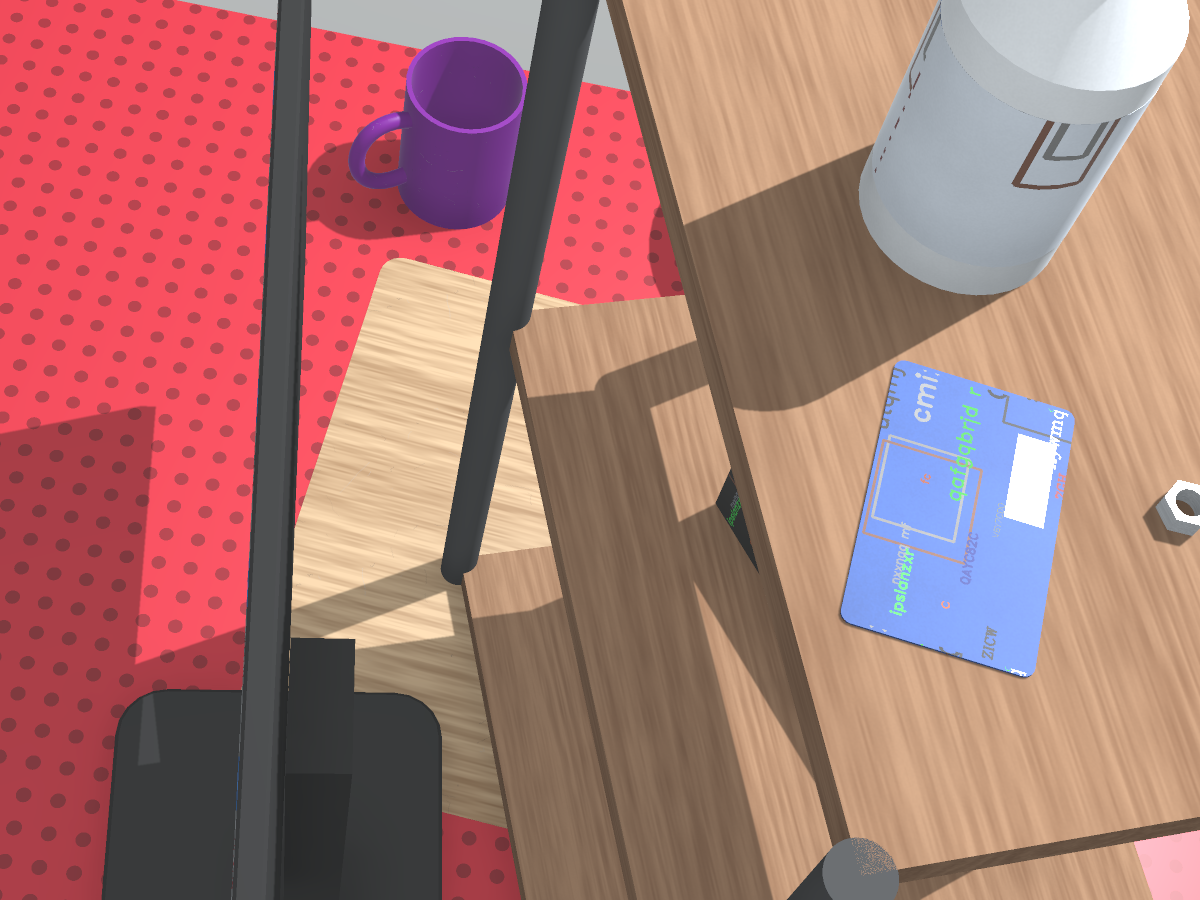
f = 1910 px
<question>What is the true 3D distance from the spot at pixel <492, 36> to the mug at <444, 155>?</question>
<answer>0.455 meters</answer>
<question>distance from the card at <960, 519> to the spot at pixel <464, 83>?</question>
<answer>0.710 meters</answer>
<question>Relative to the camera, is the nut at <1173, 512> farther off than the spot at pixel <157, 696>? Reply YES or NO.</question>
<answer>NO</answer>
<question>Ranking the mug at <444, 155> and the card at <960, 519> by distance from the camera, which comes out farther?</question>
<answer>the mug</answer>
<question>Give an estimate of the distance between the spot at pixel <157, 696> and the nut at <1173, 512>.</question>
<answer>0.626 meters</answer>
<question>how far away is the spot at pixel <1140, 529> from the spot at pixel <263, 183></question>
<answer>0.763 meters</answer>
<question>Tell me the distance between the spot at pixel <1004, 763> and the spot at pixel <1062, 520>.</question>
<answer>0.076 meters</answer>
<question>Find the distance between the spot at pixel <464, 83> and the camera.</question>
<answer>1.167 meters</answer>
